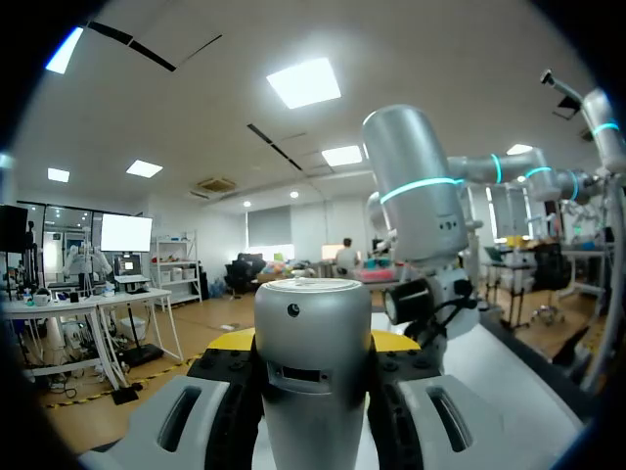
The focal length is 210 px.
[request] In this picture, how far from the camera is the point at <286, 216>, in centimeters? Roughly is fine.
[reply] 547 centimeters
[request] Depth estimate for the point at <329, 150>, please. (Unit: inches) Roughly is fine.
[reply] 123 inches
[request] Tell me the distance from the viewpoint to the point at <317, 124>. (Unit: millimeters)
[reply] 2405 millimeters
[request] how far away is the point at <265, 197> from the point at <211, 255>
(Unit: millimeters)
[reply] 2153 millimeters
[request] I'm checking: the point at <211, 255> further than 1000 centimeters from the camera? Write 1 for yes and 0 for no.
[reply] 0
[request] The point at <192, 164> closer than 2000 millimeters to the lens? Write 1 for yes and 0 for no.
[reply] 0
